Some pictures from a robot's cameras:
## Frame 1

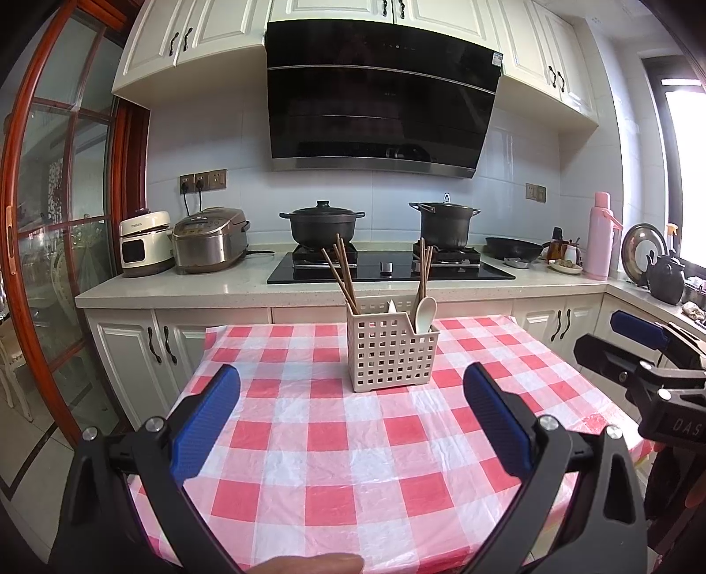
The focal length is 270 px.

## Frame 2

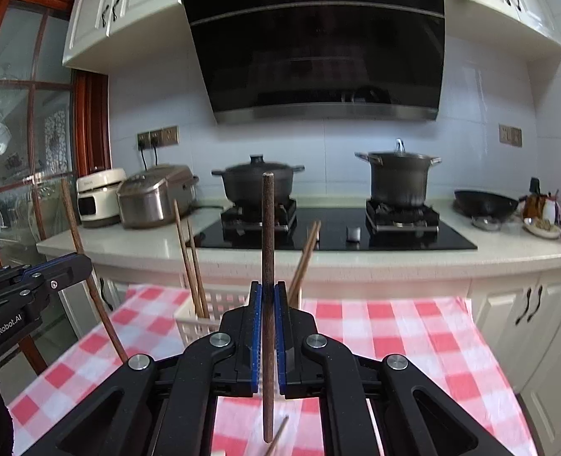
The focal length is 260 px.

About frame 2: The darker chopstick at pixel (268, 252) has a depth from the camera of 12.5 centimetres.
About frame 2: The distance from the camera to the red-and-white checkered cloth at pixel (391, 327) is 44.7 centimetres.
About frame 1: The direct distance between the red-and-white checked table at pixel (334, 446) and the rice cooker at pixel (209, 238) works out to 76.7 centimetres.
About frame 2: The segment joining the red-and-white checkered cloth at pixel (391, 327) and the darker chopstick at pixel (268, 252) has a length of 43.3 centimetres.
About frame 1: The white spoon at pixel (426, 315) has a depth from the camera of 45.5 centimetres.
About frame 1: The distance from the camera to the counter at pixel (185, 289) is 68.3 centimetres.
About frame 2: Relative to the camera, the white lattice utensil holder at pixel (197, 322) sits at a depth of 27.4 centimetres.
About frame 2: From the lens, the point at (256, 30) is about 68.3 centimetres away.
